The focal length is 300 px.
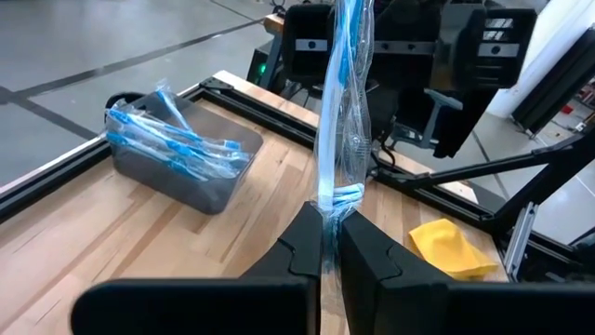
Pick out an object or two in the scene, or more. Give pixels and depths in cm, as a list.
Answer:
- blue-brush bin [191,181]: 41.8 cm
- blue toothbrush [327,126]: 10.3 cm

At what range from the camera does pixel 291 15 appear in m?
0.248

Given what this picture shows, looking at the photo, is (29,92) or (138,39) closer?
(29,92)

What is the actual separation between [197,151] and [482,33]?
1.198 ft

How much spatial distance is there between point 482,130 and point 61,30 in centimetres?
498.7

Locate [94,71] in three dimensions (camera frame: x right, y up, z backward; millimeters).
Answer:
(-1504, 725, -2185)

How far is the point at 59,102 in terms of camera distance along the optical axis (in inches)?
70.35

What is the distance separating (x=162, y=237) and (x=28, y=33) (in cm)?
284.8

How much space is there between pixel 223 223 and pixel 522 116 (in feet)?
19.116

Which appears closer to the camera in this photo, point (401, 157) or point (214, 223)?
point (214, 223)

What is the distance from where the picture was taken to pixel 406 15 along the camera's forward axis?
23.8 cm

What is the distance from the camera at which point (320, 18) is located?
245 mm

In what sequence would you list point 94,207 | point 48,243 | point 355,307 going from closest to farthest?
point 355,307
point 48,243
point 94,207

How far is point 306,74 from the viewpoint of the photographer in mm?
269

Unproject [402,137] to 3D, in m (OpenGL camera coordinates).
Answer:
(0.732, 0.234, -2.145)

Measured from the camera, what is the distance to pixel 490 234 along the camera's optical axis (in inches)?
26.96

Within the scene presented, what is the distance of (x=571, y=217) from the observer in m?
3.012

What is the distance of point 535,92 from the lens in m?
4.651
